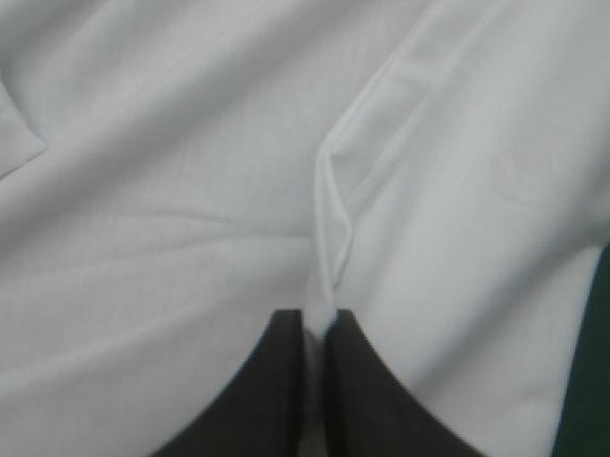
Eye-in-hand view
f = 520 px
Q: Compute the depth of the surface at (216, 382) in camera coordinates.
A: 0.189m.
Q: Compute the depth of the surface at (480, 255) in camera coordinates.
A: 0.173m.
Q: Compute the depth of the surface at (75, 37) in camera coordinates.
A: 0.189m.
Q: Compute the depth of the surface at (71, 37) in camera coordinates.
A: 0.189m.
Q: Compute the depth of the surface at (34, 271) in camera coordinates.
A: 0.192m.
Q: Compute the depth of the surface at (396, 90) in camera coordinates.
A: 0.181m.
